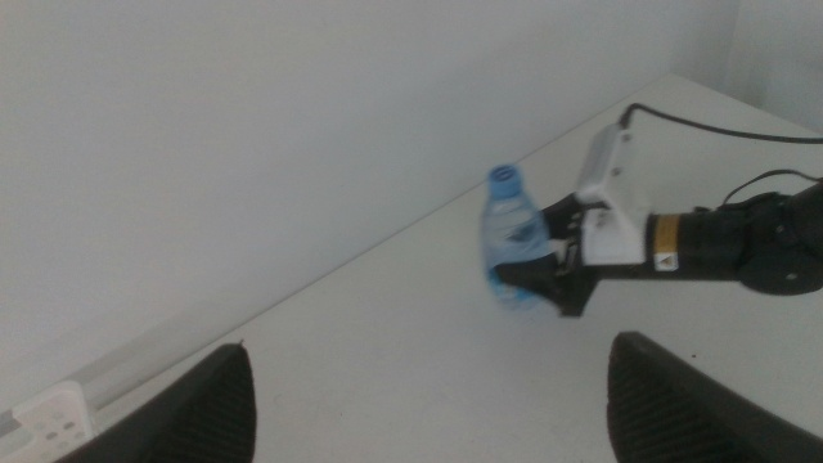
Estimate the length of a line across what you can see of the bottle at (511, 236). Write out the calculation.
Real size ≈ 5.9 cm
Edge pixels: (481, 236), (548, 236)
Size in the image = 548 - 481 = 67 px
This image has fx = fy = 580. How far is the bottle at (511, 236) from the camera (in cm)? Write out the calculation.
Depth = focal length · real size / size in the image = 580 · 5.9 / 67 = 51.1 cm
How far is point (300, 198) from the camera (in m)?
0.650
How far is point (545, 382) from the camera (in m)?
0.566
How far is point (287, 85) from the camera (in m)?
0.566
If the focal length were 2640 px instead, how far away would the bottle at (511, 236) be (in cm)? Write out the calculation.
Depth = focal length · real size / size in the image = 2640 · 5.9 / 67 = 232.5 cm
